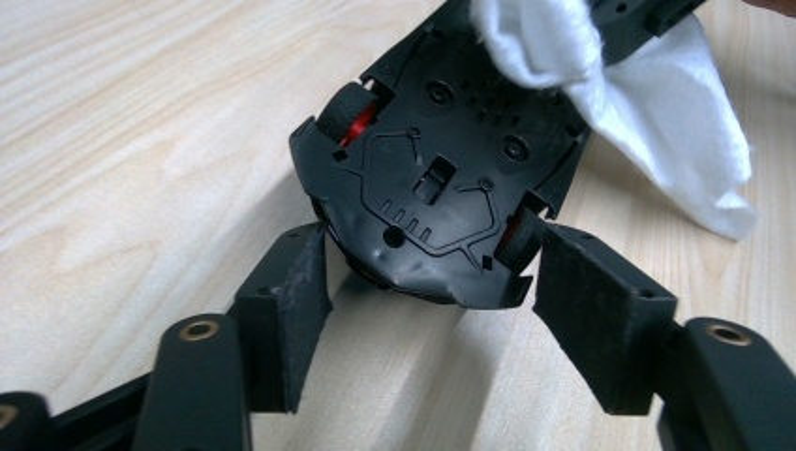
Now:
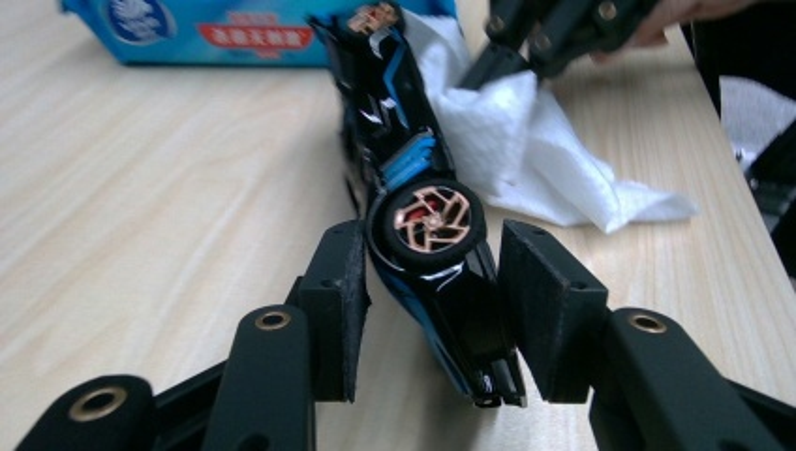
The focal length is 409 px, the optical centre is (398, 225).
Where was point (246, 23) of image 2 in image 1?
out of view
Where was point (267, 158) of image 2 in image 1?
[396, 40]
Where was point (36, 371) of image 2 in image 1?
[162, 172]
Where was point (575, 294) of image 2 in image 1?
on the gripper
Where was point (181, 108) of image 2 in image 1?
out of view
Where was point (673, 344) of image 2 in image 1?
on the gripper
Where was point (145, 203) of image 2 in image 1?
[270, 45]
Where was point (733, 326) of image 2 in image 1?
out of view
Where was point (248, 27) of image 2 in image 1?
out of view
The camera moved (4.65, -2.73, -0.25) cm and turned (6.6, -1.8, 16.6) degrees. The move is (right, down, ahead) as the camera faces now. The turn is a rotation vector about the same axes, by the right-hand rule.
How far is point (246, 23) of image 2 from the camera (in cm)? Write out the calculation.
Same point in image 1: out of view, so can't triangulate
Depth ~ 21.8 cm
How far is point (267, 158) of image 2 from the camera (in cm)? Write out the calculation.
Same point in image 1: (396, 40)
Lens distortion: small
Corrected for the turn = (396, 40) rotated by (-6.6, 1.8, -16.6) degrees = (365, 100)
Shift in x = 365 - 267 = 98 px
Pixels from centre = 365 - 398 = -33 px
Depth = (focal length * move right - pixels from centre * move ahead) / shift = (409 * 4.65 - (-33) * (-0.25)) / 98 = (1901.85 - 8.25) / 98 = 1893.6 / 98 = 19.3 cm
